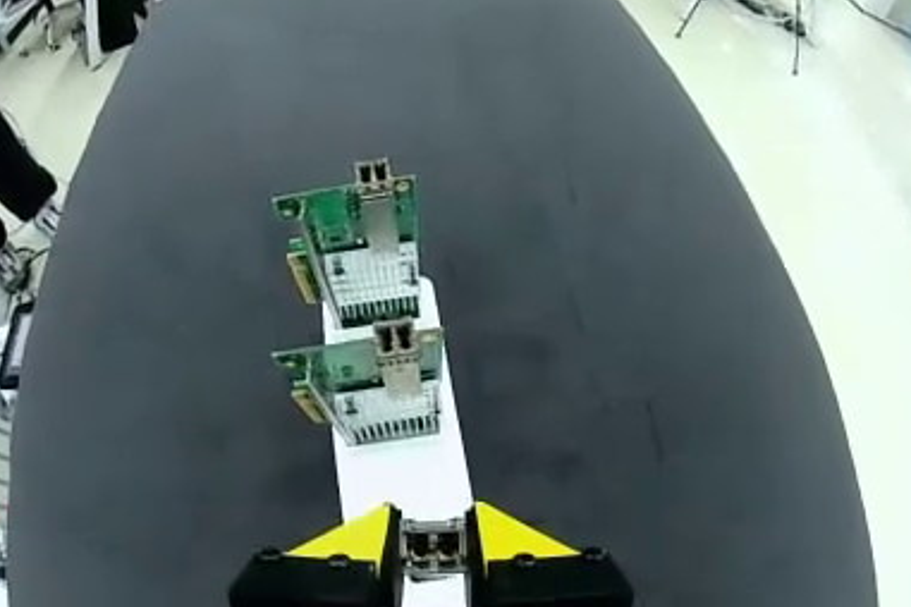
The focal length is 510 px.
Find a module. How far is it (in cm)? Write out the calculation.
Location: (352, 254)
Opposite edges: (287, 259), (416, 233)
Apparent span = √((416 - 287)² + (259 - 233)²) = 132 px
Real span ≈ 6.8 cm
Depth = focal length · real span / apparent span = 510 · 6.8 / 132 = 26.3 cm
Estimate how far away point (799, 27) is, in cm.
204.5
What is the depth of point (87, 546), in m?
0.27
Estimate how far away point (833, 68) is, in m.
1.91
